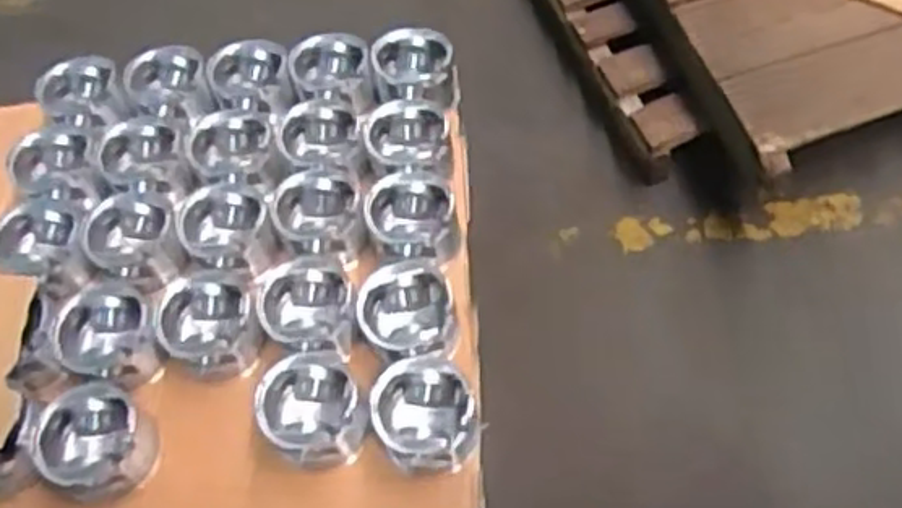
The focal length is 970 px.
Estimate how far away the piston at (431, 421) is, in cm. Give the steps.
Endpoints: (426, 355), (426, 472)
Physical size ≈ 13.3 cm
Size in pixels = 472 − 355 = 117 px
Distance from the camera = focal length × physical size / size in pixels = 970 × 13.3 / 117 = 110.3 cm
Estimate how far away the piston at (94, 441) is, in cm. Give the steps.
Endpoints: (30, 442), (158, 442)
Physical size ≈ 14.6 cm
Size in pixels = 158 − 30 = 128 px
Distance from the camera = focal length × physical size / size in pixels = 970 × 14.6 / 128 = 110.6 cm
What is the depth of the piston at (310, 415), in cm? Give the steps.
Endpoints: (313, 352), (313, 466)
Physical size ≈ 13.1 cm
Size in pixels = 466 − 352 = 114 px
Distance from the camera = focal length × physical size / size in pixels = 970 × 13.1 / 114 = 111.5 cm
